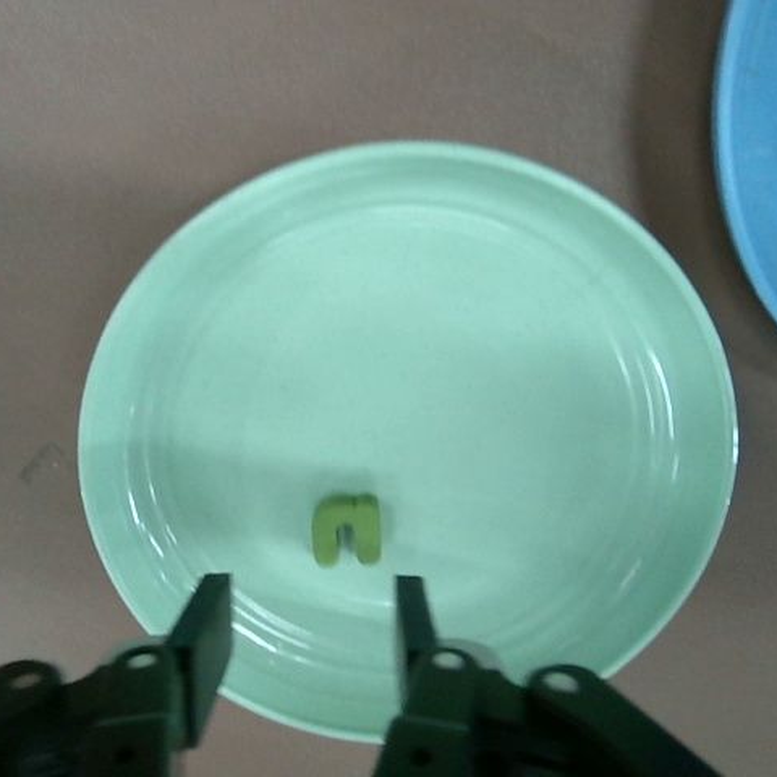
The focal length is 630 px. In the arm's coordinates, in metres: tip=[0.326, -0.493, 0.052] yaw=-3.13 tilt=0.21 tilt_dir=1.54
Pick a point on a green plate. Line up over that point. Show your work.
Green plate: at (475, 290)
Where the gripper would land: (320, 538)
Gap right in the picture: about 0.050 m
Gap up in the picture: about 0.080 m
Picture right, in the arm's axes = (cos(yaw), sin(yaw)) = (cos(-3.13), sin(-3.13)) = (-1.000, -0.012)
Picture up, in the arm's axes = (-sin(yaw), cos(yaw)) = (0.012, -1.000)
Move = gap right * picture right + gap up * picture up = 0.050 * (-1.000, -0.012) + 0.080 * (0.012, -1.000) = (-0.049, -0.081) m
Target = tip + move = (0.326, -0.493) + (-0.049, -0.081) = (0.277, -0.574) m
Distance to move = sqrt((-0.049)^2 + (-0.081)^2) = 0.095 m
Lined up before the move (within 0.02 m)? 0.095 >= 0.02, so no
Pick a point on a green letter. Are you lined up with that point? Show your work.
Green letter: at (345, 510)
Where the gripper would land: (320, 538)
Gap right in the picture: about 0.008 m
Gap up in the picture: about 0.010 m
Picture right, in the arm's axes = (cos(yaw), sin(yaw)) = (cos(-3.13), sin(-3.13)) = (-1.000, -0.012)
Picture up, in the arm's axes = (-sin(yaw), cos(yaw)) = (0.012, -1.000)
Move = gap right * picture right + gap up * picture up = 0.008 * (-1.000, -0.012) + 0.010 * (0.012, -1.000) = (-0.008, -0.010) m
Target = tip + move = (0.326, -0.493) + (-0.008, -0.010) = (0.318, -0.503) m
Distance to move = sqrt((-0.008)^2 + (-0.010)^2) = 0.013 m
Lined up (within 0.02 m)? 0.013 < 0.02, so yes
